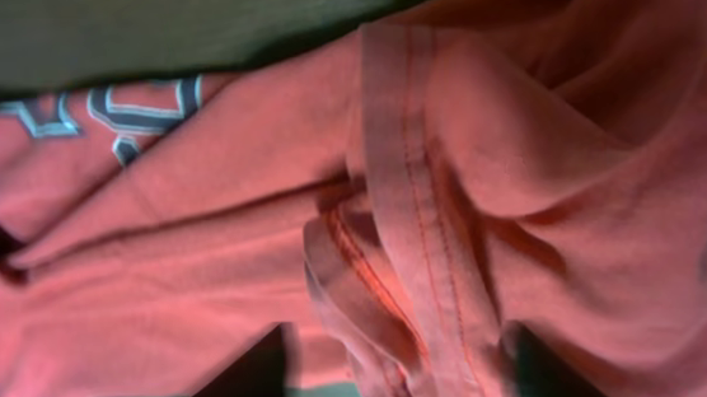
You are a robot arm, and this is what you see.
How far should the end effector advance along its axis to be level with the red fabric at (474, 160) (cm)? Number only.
4.1

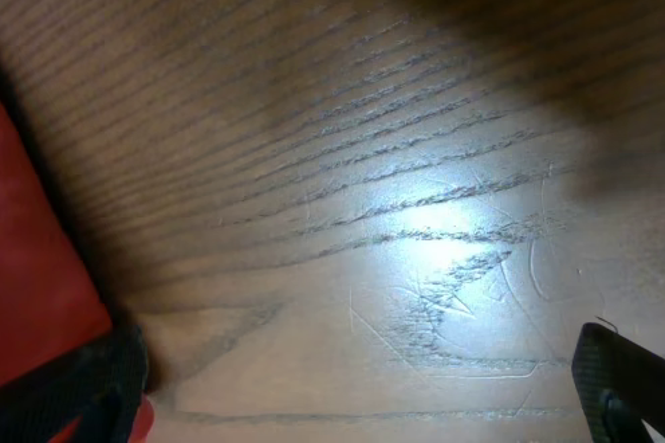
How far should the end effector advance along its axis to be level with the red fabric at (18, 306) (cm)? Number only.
5.1

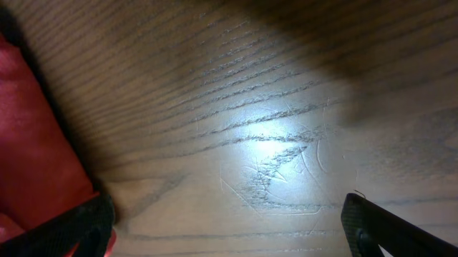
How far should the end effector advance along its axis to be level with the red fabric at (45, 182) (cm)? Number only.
5.3

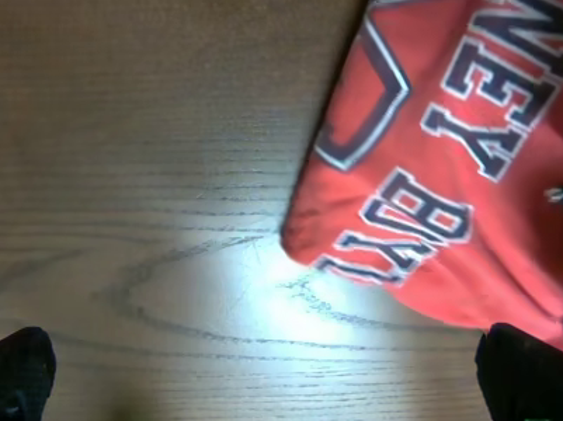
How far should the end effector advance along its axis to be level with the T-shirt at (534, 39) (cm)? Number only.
13.1

